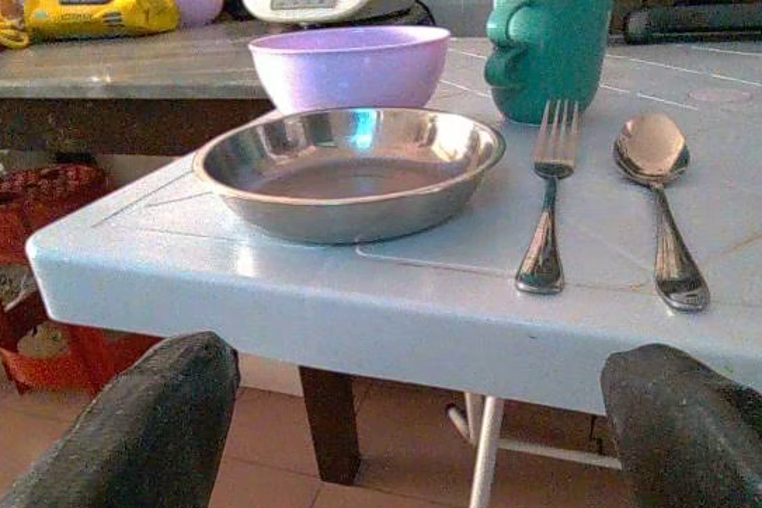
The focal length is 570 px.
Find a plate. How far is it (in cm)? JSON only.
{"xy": [351, 169], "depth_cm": 34.0}
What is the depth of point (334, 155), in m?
0.349
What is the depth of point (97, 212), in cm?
31.4
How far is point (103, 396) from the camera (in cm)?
7.5
